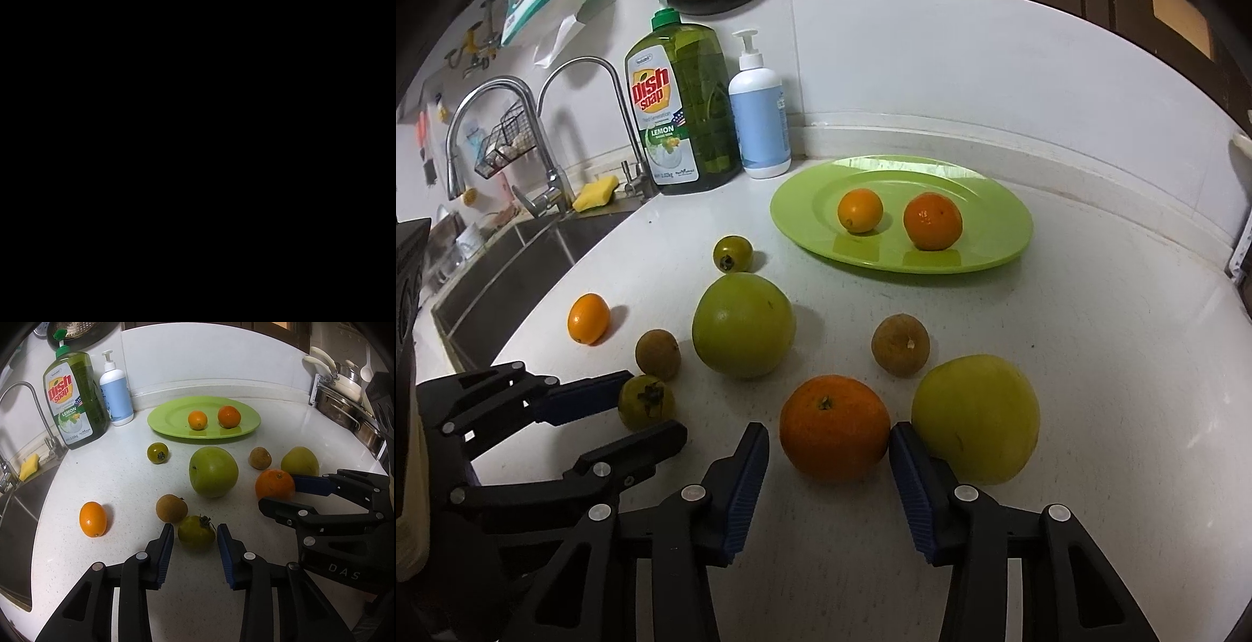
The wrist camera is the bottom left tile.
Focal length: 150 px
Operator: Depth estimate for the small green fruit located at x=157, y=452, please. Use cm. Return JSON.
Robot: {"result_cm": 18.0}
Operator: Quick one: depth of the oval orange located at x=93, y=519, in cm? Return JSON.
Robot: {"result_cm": 11.5}
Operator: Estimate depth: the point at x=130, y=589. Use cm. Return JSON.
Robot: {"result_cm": 5.1}
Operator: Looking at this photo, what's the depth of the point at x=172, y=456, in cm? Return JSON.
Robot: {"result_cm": 20.7}
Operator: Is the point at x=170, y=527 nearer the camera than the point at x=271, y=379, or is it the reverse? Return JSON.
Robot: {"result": "point at x=170, y=527"}
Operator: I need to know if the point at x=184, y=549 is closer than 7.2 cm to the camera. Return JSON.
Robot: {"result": false}
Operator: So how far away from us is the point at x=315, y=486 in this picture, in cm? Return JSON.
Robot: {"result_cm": 11.4}
